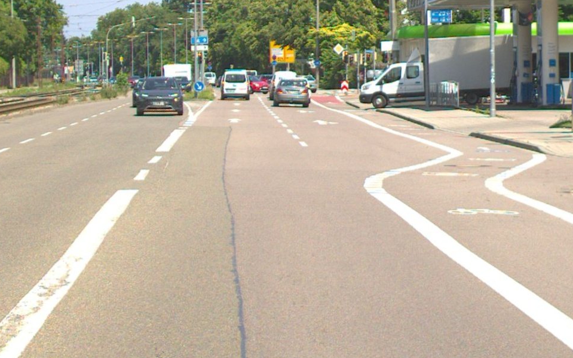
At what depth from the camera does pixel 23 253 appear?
56.4 feet

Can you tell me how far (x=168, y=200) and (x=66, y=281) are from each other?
8724 mm

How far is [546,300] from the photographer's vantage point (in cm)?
1381

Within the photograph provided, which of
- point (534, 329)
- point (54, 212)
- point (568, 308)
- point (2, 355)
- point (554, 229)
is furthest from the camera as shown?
point (54, 212)

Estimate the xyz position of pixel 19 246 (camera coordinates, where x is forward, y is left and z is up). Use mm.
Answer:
(17760, 2310, -578)

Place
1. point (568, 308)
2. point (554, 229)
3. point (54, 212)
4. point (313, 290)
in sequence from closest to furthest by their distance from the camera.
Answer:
point (568, 308) → point (313, 290) → point (554, 229) → point (54, 212)

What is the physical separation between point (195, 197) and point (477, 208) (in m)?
3.34

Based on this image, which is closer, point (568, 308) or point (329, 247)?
point (568, 308)

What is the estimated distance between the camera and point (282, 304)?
1336 centimetres

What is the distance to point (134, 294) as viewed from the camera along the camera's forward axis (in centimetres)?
1398

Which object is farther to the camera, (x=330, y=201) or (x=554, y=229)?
(x=330, y=201)

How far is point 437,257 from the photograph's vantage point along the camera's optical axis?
16.9 metres

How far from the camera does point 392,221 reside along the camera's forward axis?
67.7 feet

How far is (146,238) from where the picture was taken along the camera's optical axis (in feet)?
60.6

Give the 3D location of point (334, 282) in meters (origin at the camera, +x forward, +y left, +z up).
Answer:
(14.87, -0.35, -0.75)

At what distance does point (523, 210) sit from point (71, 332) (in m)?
11.2

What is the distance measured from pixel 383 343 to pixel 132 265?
4.80 meters

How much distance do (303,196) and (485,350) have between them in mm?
12862

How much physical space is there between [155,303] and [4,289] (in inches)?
55.7

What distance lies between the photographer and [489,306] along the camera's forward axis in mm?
13440

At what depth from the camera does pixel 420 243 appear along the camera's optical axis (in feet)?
59.6

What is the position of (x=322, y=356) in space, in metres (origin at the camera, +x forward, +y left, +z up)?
(10.97, -0.19, -0.94)

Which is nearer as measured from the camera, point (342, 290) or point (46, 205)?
point (342, 290)
